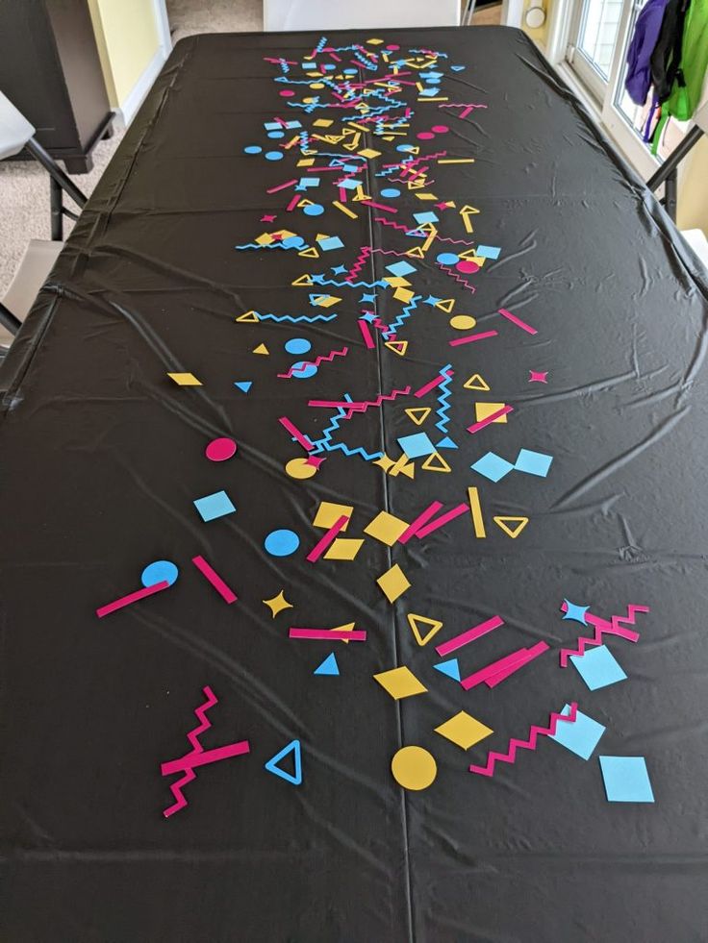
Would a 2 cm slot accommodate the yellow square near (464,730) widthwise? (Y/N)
N
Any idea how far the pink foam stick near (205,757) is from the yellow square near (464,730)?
About 20.5 cm
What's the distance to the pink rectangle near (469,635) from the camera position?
About 89.2 cm
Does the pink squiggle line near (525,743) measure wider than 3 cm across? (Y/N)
N
